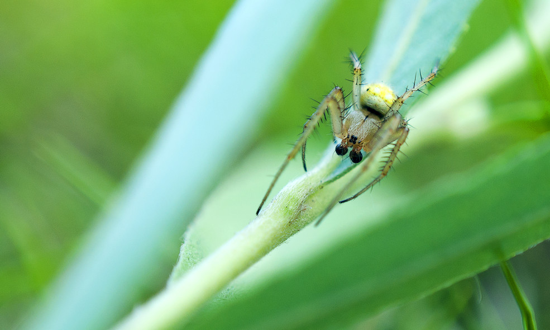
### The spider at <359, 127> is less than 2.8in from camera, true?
yes

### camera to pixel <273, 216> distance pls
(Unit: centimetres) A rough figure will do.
2cm

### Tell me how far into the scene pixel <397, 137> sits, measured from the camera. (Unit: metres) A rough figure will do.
0.03m

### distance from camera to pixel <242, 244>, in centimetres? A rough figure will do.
2cm

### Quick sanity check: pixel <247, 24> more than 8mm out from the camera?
yes

